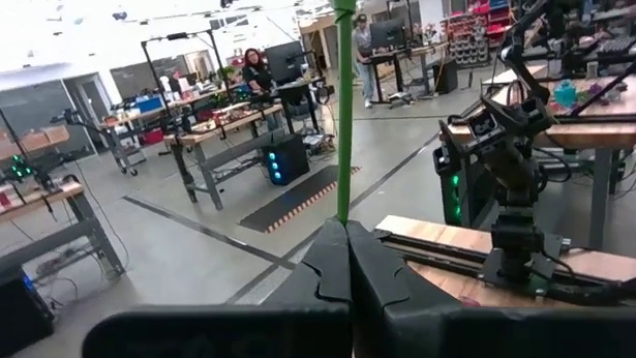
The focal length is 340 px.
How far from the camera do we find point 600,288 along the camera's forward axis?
60.7 cm

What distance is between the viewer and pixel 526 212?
2.100 ft

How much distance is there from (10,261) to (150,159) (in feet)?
13.241

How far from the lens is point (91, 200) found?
455.4cm

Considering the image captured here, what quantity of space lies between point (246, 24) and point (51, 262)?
4.388 metres

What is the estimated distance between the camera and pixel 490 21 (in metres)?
5.837

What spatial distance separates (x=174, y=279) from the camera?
8.503ft

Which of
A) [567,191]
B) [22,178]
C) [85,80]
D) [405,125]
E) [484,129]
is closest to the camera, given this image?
[484,129]

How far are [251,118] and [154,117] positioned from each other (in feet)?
9.344

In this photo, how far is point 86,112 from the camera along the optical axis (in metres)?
5.393

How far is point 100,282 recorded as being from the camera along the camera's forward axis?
277.6cm

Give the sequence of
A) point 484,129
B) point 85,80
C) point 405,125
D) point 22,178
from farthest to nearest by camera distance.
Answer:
point 85,80
point 405,125
point 22,178
point 484,129

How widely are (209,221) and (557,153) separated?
3.072m

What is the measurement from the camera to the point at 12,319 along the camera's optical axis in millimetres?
2167

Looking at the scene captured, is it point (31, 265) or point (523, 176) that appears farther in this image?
point (31, 265)

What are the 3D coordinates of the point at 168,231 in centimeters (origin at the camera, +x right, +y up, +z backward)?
(-152.1, -53.0, -337.6)

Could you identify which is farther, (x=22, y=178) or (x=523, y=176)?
(x=22, y=178)

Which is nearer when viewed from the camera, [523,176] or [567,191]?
[523,176]

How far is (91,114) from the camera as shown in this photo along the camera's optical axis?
214.22 inches

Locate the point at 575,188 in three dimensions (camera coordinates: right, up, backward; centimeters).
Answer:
(173.6, -6.6, -224.2)

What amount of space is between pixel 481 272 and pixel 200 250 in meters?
2.608

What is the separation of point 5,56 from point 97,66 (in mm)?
1127

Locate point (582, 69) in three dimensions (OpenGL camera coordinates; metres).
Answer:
(1.467, 0.605, -1.845)
